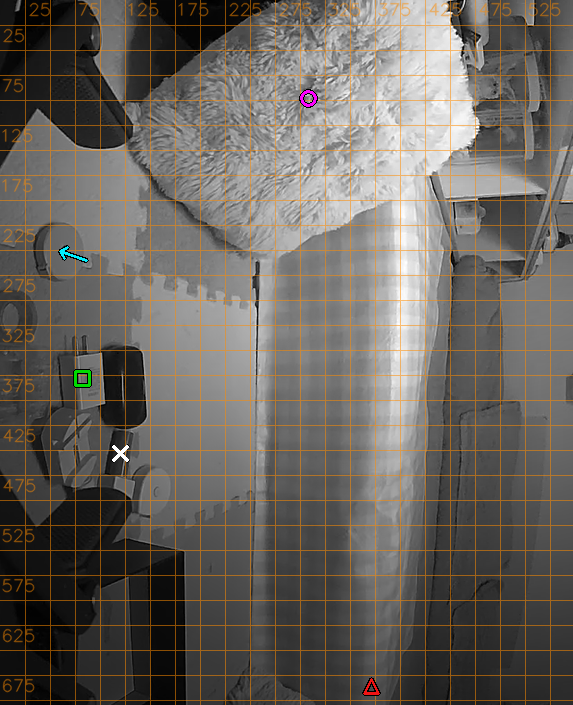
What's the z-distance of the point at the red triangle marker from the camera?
67.2cm
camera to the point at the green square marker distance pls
40.8cm
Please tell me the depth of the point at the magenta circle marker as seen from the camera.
45.1cm
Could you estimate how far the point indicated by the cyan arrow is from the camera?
39.2cm
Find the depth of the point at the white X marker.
46.5cm
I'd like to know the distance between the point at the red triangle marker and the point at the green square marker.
64.2cm
